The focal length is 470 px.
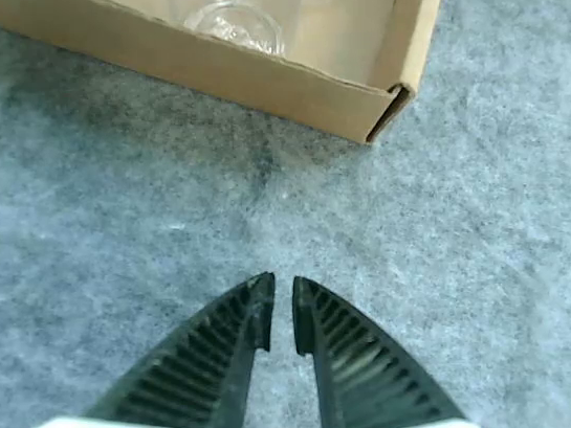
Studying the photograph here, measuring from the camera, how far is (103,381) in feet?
0.449

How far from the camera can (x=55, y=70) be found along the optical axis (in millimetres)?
159

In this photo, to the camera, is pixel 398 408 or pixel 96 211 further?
pixel 96 211

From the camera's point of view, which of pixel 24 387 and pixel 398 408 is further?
pixel 24 387

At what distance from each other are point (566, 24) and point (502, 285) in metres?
0.120

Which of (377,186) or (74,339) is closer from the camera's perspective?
(74,339)

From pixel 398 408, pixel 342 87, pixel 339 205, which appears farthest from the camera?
pixel 339 205

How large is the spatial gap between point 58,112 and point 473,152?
143 millimetres

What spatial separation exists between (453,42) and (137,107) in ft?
0.402

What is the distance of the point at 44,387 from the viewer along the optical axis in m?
0.135

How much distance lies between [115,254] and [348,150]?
8.3 centimetres

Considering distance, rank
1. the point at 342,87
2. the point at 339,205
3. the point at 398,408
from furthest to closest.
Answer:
the point at 339,205, the point at 342,87, the point at 398,408

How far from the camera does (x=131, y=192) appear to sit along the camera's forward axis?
152 mm

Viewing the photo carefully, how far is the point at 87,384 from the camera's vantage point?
136 millimetres

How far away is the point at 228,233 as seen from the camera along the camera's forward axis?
152 mm

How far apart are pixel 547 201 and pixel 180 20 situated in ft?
0.486

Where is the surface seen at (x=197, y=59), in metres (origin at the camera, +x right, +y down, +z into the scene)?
(-0.026, -0.046, 0.141)

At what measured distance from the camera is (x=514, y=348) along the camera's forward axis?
15.4 centimetres

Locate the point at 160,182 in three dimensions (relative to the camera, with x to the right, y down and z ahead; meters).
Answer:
(-0.040, -0.010, 0.154)

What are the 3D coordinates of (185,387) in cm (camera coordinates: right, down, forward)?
(-1.8, 3.1, 8.7)

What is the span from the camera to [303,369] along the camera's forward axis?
0.144 meters

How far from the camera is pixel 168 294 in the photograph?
0.475ft
